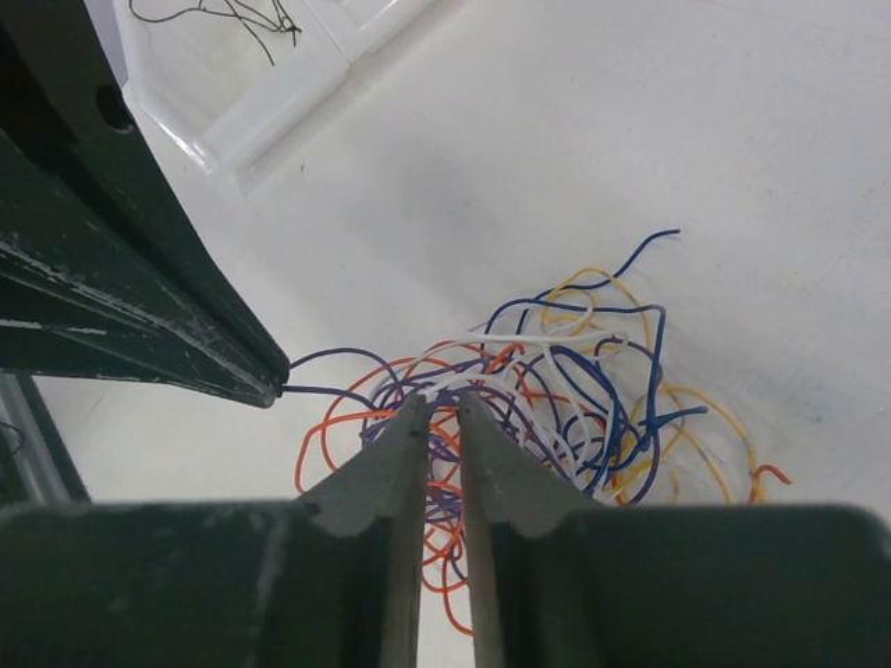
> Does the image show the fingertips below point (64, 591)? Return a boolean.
False
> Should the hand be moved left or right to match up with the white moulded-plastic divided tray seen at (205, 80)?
Left
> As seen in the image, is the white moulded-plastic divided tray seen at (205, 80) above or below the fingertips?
Above
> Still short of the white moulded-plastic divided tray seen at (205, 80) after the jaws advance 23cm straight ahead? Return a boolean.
True
